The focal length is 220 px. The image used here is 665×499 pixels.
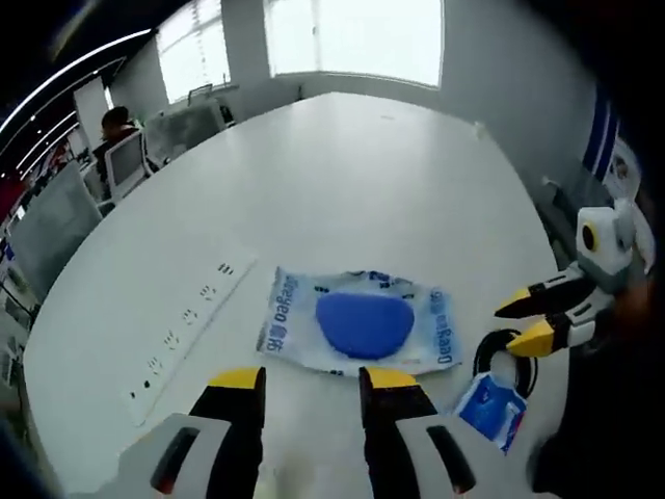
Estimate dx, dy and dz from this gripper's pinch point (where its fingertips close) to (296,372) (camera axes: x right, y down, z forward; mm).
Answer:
(-26, 65, 89)

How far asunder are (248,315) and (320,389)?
0.405ft

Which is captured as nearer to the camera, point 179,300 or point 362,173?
point 179,300

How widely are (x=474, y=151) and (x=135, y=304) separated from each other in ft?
3.307

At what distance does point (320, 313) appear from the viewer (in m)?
0.238

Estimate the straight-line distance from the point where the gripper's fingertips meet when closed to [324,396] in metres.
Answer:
0.111

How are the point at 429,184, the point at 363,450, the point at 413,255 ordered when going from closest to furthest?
the point at 363,450, the point at 413,255, the point at 429,184

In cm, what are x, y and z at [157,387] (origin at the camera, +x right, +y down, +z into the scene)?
(-22.0, 16.3, 19.5)

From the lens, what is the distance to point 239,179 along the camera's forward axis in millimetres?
454

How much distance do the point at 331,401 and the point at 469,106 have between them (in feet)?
6.733

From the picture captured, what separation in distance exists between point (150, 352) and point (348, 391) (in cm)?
27.5

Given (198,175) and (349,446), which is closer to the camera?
(349,446)

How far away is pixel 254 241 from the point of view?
330 millimetres

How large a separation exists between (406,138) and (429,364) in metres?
0.632

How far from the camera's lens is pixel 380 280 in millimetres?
264

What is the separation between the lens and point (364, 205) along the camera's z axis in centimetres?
36.3

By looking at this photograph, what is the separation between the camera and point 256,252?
1.040 feet

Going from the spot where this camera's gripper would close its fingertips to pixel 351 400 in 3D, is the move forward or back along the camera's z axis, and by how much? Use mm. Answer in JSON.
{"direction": "forward", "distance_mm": 68}

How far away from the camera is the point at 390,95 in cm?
147.2

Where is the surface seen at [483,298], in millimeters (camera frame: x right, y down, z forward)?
(222, 48, 243)

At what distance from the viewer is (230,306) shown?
10.45 inches

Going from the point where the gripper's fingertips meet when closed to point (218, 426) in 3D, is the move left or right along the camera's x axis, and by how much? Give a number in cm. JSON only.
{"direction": "left", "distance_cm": 3.1}

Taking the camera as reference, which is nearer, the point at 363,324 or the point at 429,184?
the point at 363,324

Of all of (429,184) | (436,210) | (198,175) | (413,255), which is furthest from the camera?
(198,175)

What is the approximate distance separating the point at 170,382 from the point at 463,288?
1.338 ft

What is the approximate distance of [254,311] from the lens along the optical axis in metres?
0.260

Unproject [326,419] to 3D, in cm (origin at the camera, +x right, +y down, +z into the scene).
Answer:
(0.4, 15.5, 18.1)
